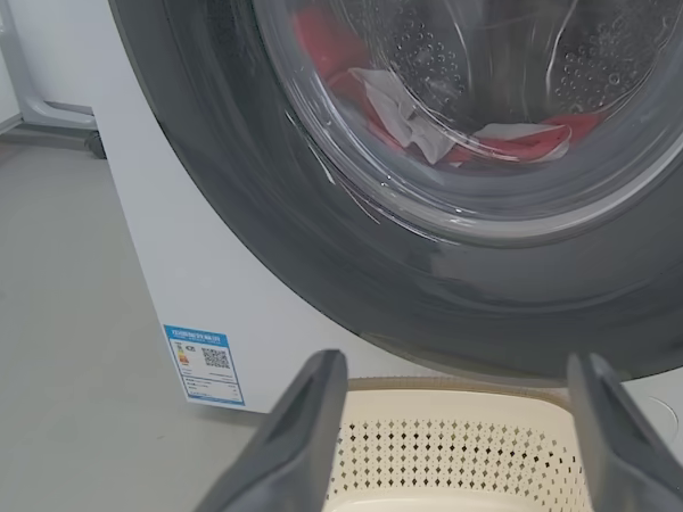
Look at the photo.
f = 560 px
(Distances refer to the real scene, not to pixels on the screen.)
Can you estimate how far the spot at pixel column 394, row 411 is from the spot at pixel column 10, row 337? 17.5 in.
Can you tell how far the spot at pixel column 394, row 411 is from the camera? 18.3 in.
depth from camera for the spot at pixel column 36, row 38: 42.9 in.
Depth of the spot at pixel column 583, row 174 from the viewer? 13.4 in.
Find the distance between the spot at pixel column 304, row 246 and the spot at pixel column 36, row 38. 37.6 in.
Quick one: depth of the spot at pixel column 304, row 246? 13.9 in.
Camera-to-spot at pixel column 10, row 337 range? 26.3 in.
